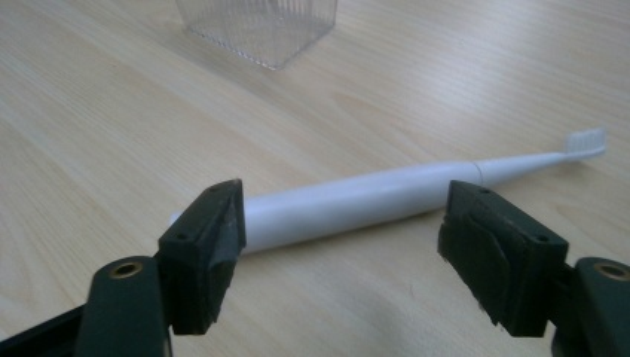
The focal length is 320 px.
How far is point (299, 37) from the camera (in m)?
0.234
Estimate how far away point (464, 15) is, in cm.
27.4
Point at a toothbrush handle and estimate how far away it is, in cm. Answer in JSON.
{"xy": [297, 214], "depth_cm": 14.6}
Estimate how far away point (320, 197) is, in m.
0.148
